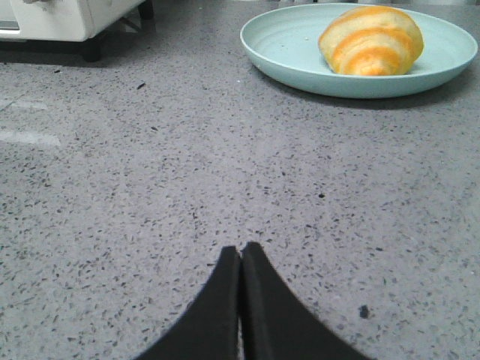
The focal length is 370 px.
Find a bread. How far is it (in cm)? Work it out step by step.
Position in the image: (371, 39)
Opposite edges: (318, 41), (423, 41)
Apparent size = 423 - 318 = 105 px
Real size ~ 8.5 cm
Distance = focal length * real size / apparent size = 370 * 8.5 / 105 = 30.0 cm
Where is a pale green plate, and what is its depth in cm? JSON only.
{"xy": [292, 41], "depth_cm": 38.8}
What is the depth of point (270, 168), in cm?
22.3
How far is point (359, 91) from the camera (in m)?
0.27
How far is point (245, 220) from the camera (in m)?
0.19
